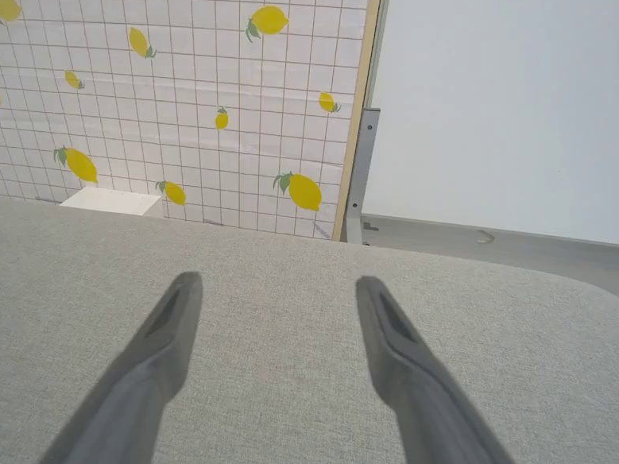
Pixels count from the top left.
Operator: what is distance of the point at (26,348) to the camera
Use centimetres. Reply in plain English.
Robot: Along the camera's viewing axis, the point at (26,348) is 26.0 centimeters out.
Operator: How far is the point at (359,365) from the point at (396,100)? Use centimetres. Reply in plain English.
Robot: The distance of the point at (359,365) from the point at (396,100) is about 85.1 centimeters.
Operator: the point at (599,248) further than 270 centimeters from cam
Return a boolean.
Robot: false
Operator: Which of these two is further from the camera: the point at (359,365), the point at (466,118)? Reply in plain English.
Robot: Depth comparison of the point at (359,365) and the point at (466,118): the farther is the point at (466,118).
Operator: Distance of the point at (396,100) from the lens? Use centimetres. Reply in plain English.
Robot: From the viewpoint of this photo, the point at (396,100) is 100.9 centimeters away.
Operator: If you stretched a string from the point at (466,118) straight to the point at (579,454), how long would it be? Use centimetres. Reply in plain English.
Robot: Going straight from the point at (466,118) to the point at (579,454) covers 89.0 centimeters.
